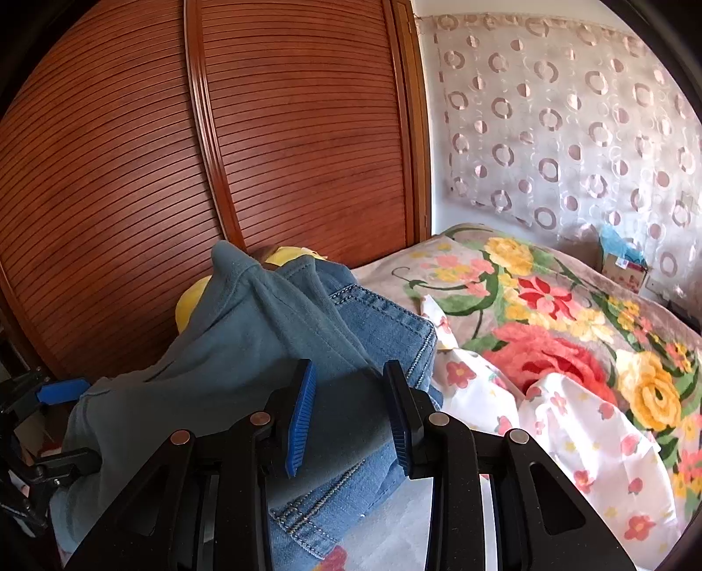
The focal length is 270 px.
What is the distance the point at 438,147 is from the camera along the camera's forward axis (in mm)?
1715

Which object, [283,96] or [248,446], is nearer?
[248,446]

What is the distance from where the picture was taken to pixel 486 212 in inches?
67.06

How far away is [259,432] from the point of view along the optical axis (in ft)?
0.240

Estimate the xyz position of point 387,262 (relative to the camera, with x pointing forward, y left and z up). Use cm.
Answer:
(93.4, -13.9, 14.1)

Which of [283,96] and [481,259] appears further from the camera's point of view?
[481,259]

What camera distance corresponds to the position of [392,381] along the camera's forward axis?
0.102 m

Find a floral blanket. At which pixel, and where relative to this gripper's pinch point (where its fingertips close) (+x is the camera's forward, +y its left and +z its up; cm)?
(548,316), offset (52.1, -58.5, -0.3)

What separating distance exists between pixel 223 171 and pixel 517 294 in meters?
0.903

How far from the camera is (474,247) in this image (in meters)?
0.934

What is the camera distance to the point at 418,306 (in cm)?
70.5

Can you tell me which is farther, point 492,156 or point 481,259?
point 492,156

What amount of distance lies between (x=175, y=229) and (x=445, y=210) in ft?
6.244

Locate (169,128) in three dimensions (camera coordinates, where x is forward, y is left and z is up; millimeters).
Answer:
(467, 431, 425)

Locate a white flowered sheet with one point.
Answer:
[583,439]

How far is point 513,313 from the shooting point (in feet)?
2.213

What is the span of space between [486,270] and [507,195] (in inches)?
43.07

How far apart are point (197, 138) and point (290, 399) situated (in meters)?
0.715

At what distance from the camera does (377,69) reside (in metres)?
0.716
